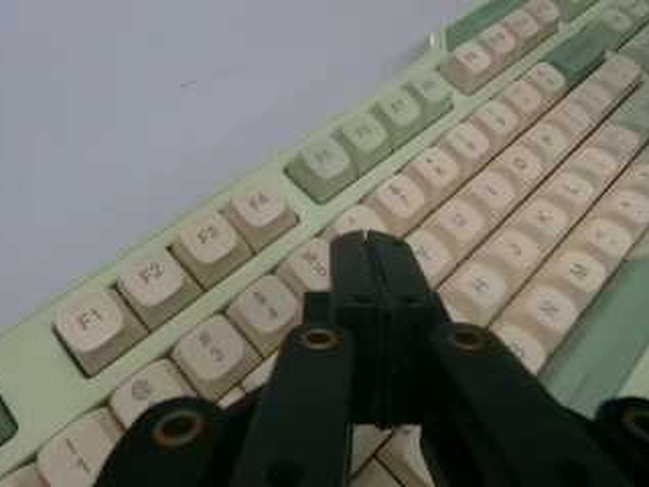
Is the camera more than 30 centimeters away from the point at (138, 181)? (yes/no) No
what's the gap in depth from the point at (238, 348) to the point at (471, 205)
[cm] About 3.3 centimeters
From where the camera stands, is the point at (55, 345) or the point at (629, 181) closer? The point at (55, 345)
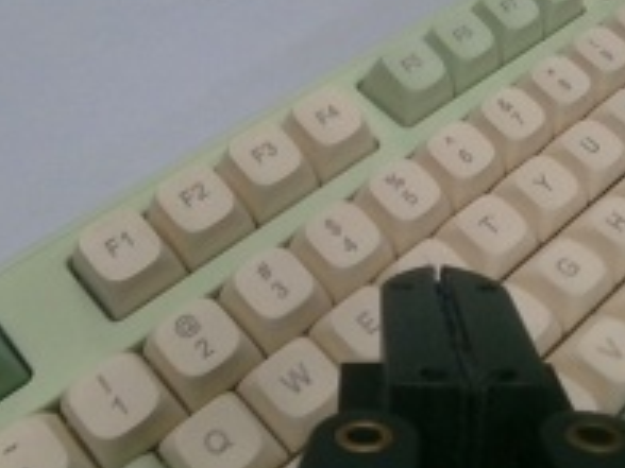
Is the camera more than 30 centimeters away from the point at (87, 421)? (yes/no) No
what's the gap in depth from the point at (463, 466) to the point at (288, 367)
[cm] About 6.4 centimeters
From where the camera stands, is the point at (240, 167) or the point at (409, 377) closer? The point at (409, 377)
